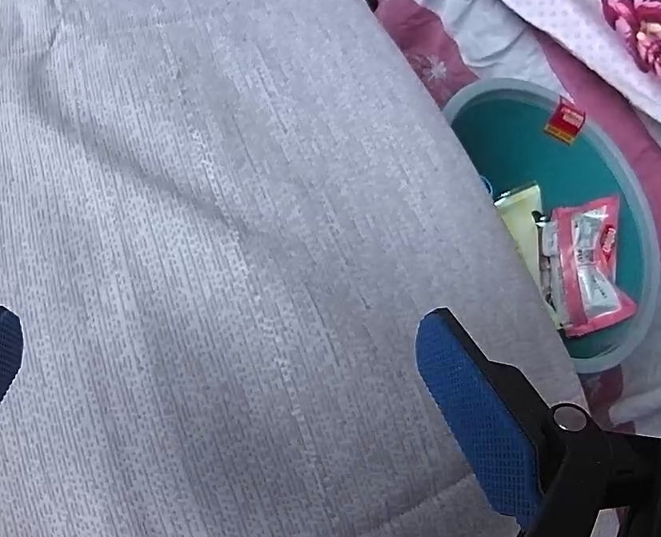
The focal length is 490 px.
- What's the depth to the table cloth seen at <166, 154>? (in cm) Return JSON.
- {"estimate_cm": 19.4}
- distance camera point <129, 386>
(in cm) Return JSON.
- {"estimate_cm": 15.9}
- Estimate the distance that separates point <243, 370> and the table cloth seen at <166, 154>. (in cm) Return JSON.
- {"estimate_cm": 9.5}
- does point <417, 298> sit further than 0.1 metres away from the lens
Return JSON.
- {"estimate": true}
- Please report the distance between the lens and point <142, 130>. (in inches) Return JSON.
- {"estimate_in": 7.6}
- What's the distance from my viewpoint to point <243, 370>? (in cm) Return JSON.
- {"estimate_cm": 17.3}
